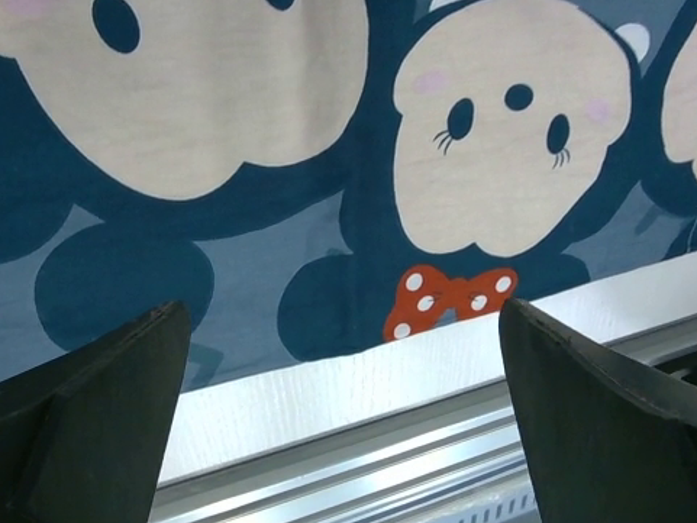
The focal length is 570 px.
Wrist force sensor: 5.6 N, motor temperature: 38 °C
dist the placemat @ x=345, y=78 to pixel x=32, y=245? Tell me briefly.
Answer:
My estimate is 0.139 m.
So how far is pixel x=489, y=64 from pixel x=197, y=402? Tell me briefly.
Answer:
Roughly 0.214 m.
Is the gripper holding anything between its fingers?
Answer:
No, the fingers are apart with nothing held between them.
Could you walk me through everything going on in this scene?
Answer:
A blue sheet printed with upside-down cartoon mouse faces fills most of the view, and one of the characters wears a red bow with white dots. Below it run a white edge and some silvery metal rails. Two dark gripper fingers reach in from the bottom left and bottom right.
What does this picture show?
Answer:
It shows two dark gripper fingers over a white edge beside a blue surface printed with cartoon mouse characters.
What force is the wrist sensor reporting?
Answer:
The wrist force sensor reads 5.6 N.
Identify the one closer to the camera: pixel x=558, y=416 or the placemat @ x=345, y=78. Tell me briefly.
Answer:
Should be pixel x=558, y=416.
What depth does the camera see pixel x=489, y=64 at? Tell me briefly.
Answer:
The depth is 0.246 m.
